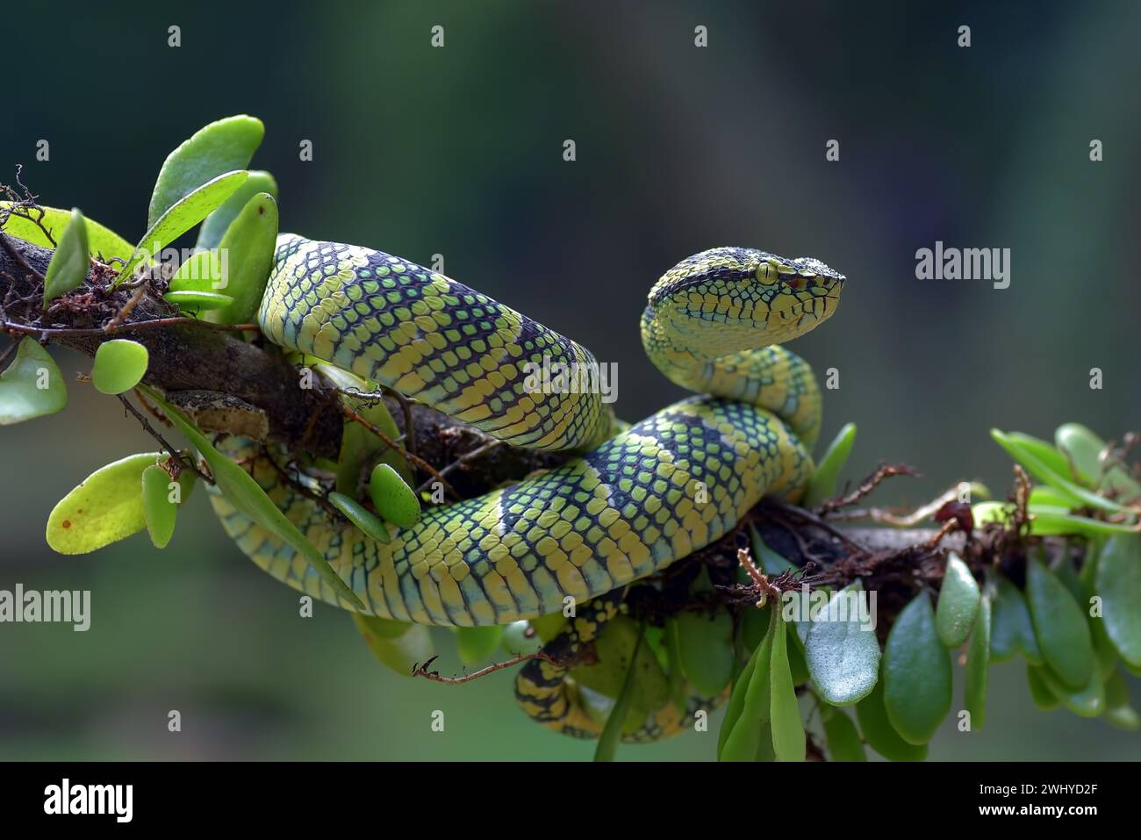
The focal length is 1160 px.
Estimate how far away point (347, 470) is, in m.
0.27
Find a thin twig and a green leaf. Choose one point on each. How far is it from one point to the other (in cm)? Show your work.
Thin twig: pixel (487, 669), depth ≈ 25.5 cm
Green leaf: pixel (254, 500), depth ≈ 23.3 cm
Gap in the image plane ≈ 6.0 cm
Depth gap = 25.5 - 23.3 = 2.2 cm
Total distance = √(gap in the image plane² + depth gap²) = √(6.0² + 2.2²) = 6.4 cm
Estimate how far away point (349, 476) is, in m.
0.27
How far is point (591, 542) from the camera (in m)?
0.25
